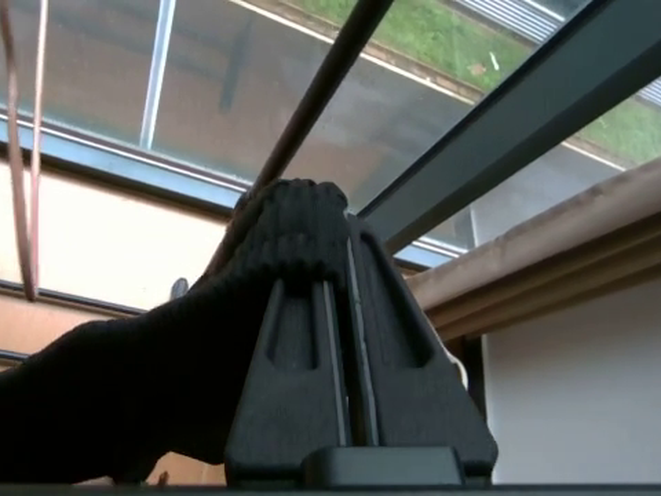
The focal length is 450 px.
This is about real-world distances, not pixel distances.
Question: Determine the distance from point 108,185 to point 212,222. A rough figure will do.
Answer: 299 mm

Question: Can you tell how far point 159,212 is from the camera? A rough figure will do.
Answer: 1196 mm

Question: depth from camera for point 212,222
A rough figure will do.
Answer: 1258 mm

